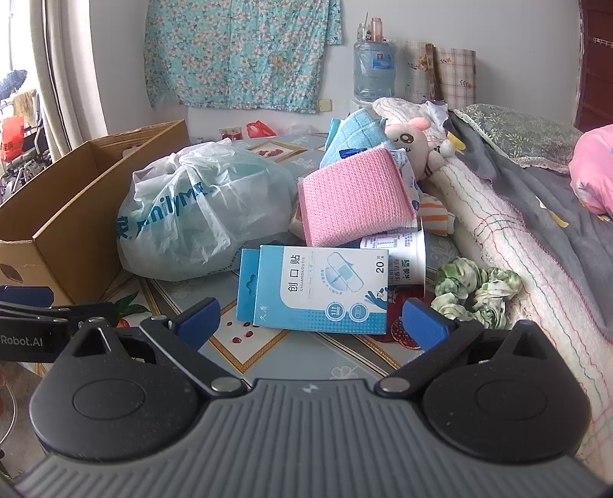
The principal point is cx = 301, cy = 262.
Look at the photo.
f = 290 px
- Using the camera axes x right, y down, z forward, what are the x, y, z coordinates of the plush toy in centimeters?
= [15.2, -13.5, 39.2]
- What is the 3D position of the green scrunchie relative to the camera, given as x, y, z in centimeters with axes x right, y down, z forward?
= [15.5, 5.0, 23.7]
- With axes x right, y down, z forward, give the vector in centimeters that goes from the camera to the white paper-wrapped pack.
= [8.5, 1.8, 25.8]
